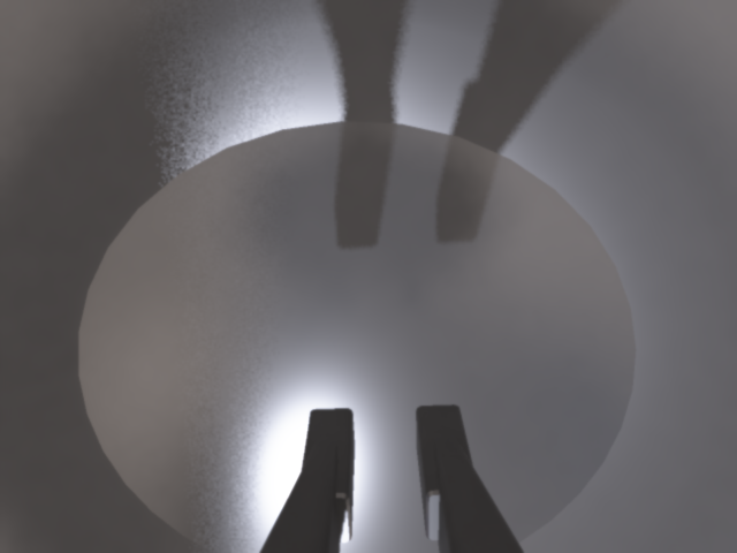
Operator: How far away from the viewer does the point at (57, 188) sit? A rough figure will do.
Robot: 11 centimetres
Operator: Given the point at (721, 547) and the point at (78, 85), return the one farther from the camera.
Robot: the point at (721, 547)
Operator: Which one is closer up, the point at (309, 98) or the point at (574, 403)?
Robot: the point at (309, 98)
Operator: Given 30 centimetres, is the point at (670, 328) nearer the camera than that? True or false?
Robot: true
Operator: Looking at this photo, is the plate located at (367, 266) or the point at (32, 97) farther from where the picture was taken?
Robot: the plate located at (367, 266)
